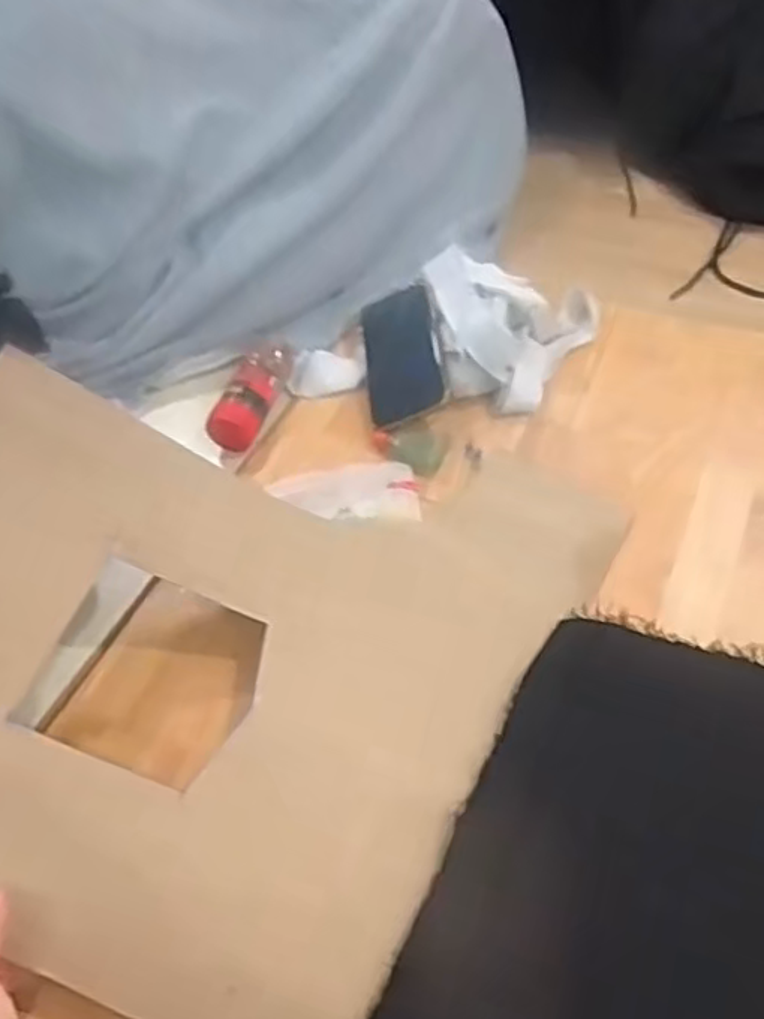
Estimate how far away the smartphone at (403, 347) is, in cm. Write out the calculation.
Edges: (395, 292), (412, 421)
Actual span parallel to the image plane: about 11.2 cm
Apparent span = sqrt((412 - 395)^2 + (421 - 292)^2) = 130 px
Focal length: about 860 px
Distance from the camera = focal length * actual span / apparent span = 860 * 11.2 / 130 = 74.1 cm
